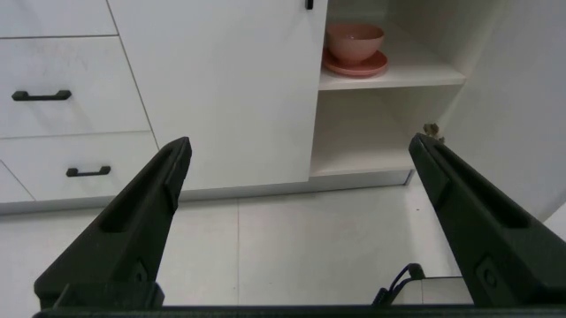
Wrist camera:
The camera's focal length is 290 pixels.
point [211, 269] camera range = 77 centimeters
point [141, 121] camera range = 66 centimeters
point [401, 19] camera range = 96 centimeters
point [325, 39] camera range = 77 centimeters
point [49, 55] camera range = 55 centimeters
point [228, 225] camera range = 86 centimeters
